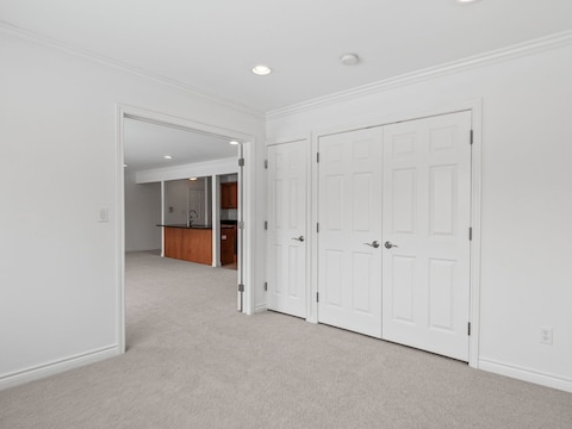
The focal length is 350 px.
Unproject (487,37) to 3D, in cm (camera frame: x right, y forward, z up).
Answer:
(141, 249, 124)

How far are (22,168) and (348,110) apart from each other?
2.84 meters

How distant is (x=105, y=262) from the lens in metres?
2.90

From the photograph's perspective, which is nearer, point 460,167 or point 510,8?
point 510,8

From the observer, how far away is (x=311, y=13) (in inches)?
86.9

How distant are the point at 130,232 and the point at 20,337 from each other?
8.73m

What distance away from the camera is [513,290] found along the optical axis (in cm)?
268

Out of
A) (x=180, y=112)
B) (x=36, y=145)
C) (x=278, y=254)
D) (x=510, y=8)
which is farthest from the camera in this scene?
(x=278, y=254)

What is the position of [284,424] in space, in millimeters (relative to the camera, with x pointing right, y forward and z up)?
(-12, 2059, -1224)

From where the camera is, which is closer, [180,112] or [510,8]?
[510,8]

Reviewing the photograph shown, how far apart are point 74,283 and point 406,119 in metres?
3.09

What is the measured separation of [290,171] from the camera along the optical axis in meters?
4.11

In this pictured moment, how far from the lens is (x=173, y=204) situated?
1088 centimetres

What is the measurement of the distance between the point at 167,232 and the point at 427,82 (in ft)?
26.4

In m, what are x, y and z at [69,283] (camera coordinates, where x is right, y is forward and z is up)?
(-1.67, 2.70, -0.53)

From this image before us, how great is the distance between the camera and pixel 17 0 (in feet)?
6.86

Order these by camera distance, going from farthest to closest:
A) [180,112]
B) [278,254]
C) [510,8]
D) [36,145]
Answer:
[278,254], [180,112], [36,145], [510,8]

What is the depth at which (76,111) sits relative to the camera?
2731 mm

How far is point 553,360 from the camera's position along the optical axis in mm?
2519

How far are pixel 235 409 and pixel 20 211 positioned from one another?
2.00 metres

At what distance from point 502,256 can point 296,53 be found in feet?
7.30

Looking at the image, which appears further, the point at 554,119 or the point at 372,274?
the point at 372,274

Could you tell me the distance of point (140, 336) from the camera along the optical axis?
3417 mm
